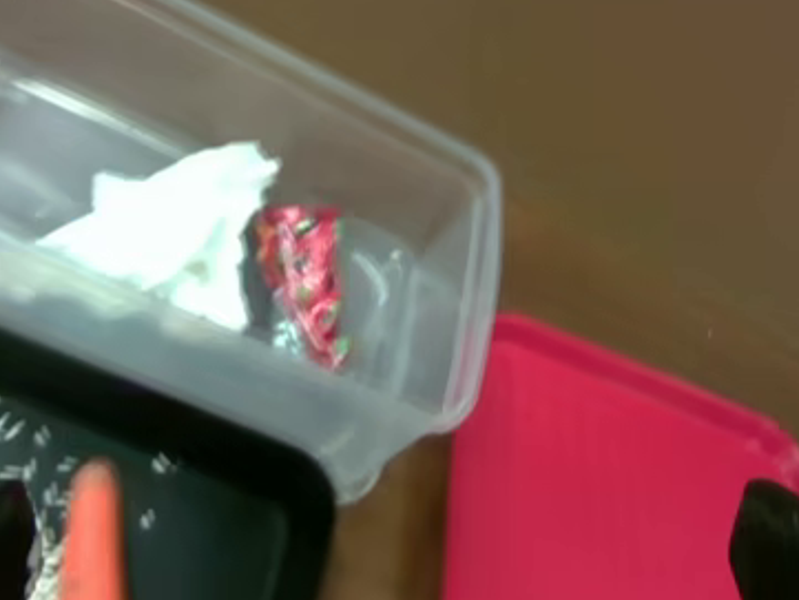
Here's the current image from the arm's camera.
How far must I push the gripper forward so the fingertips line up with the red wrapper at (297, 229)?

The remaining forward travel before the fingers are even with the red wrapper at (297, 229) is 12.7 in.

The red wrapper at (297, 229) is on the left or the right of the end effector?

Aligning the TCP with the red wrapper at (297, 229) requires a shift to the left.

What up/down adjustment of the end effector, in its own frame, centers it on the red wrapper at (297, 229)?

The TCP, moving up or down in the end effector's frame to center on the red wrapper at (297, 229), needs to go 3.9 in down.

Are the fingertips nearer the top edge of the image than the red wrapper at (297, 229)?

No.

